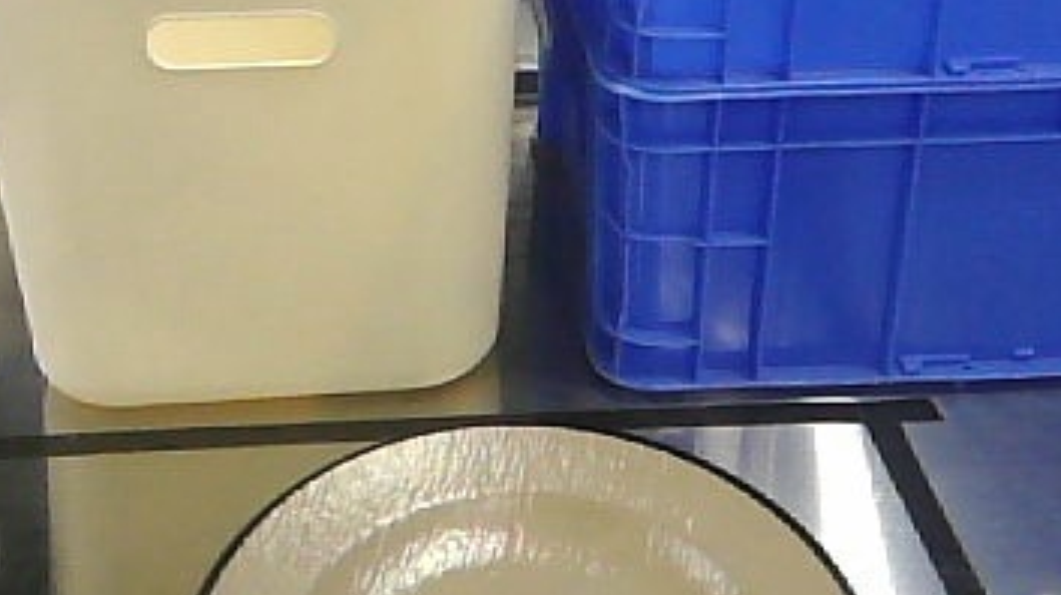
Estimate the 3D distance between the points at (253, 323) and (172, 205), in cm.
7.1
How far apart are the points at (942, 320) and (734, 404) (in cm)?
10.9
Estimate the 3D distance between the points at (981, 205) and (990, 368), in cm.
8.9
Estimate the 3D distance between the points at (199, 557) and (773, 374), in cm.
29.8
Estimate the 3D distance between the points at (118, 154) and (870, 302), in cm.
35.6
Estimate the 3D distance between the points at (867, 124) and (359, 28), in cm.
23.2
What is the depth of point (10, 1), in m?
0.60
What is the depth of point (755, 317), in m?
0.70
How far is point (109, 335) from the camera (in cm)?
67.9
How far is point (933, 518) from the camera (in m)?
0.65
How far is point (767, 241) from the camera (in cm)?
68.6
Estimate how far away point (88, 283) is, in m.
0.67
